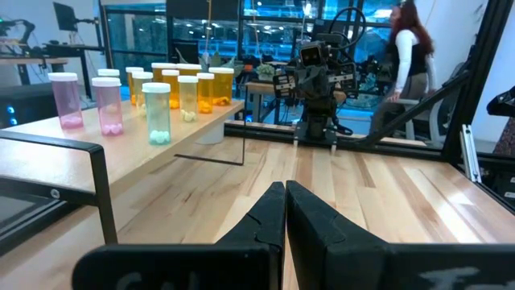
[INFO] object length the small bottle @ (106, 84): 6.3 centimetres
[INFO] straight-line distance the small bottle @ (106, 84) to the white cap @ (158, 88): 6.4 centimetres
